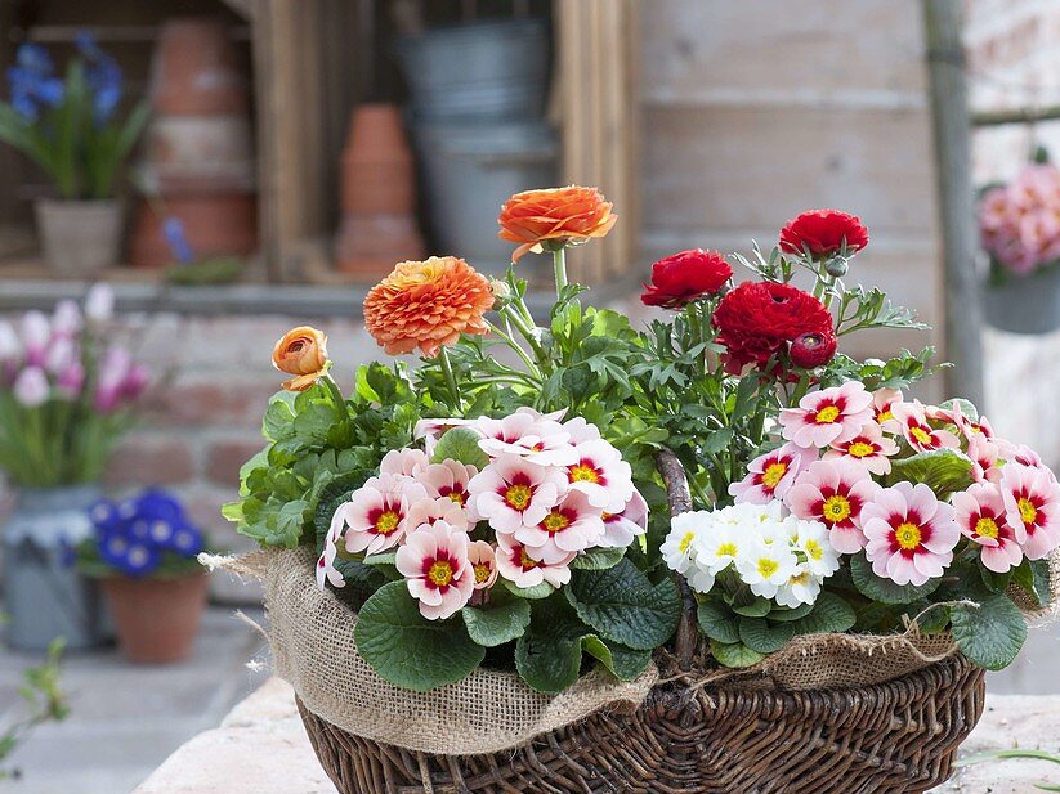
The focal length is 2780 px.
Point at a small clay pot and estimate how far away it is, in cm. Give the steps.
Position in the image: (156, 615)
Opposite edges: (116, 624), (206, 602)
Size in the image = sqrt((206 - 116)^2 + (624 - 602)^2) = 93 px
True size: about 8.9 cm
Depth = focal length * true size / size in the image = 2780 * 8.9 / 93 = 266.0 cm
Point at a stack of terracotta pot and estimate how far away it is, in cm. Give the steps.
Position in the image: (197, 146)
Opposite edges: (195, 254), (202, 18)
Size in the image = sqrt((202 - 195)^2 + (254 - 18)^2) = 236 px
True size: about 24.3 cm
Depth = focal length * true size / size in the image = 2780 * 24.3 / 236 = 286.2 cm
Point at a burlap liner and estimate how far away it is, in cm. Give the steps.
Position in the image: (509, 699)
Opposite edges: (274, 671), (1054, 614)
Size in the image = sqrt((1054 - 274)^2 + (671 - 614)^2) = 782 px
True size: about 44.9 cm
Depth = focal length * true size / size in the image = 2780 * 44.9 / 782 = 159.6 cm
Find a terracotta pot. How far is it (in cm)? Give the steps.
Position in the image: (198, 225)
Opposite edges: (129, 238), (255, 216)
Size in the image = sqrt((255 - 129)^2 + (238 - 216)^2) = 128 px
True size: about 13.4 cm
Depth = focal length * true size / size in the image = 2780 * 13.4 / 128 = 291.0 cm
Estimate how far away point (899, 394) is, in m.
1.65
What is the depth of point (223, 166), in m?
2.87
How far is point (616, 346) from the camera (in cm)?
164.7
